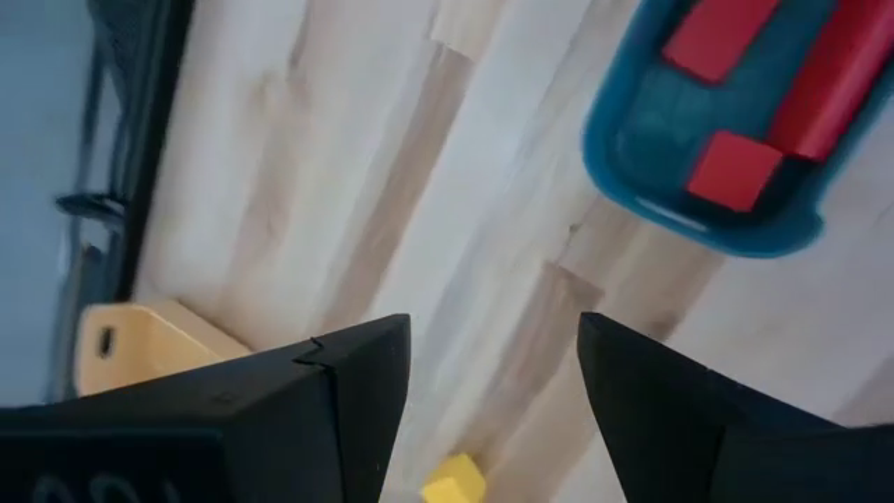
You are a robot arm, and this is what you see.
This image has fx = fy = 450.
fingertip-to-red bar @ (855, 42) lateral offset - 15.6 cm right
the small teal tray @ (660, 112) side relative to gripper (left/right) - Right
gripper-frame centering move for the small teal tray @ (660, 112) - 10.0 cm right; 4.5 cm up
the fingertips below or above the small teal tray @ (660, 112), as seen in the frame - Below
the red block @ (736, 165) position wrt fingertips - 12.1 cm right; 2.4 cm up; 11.2 cm forward
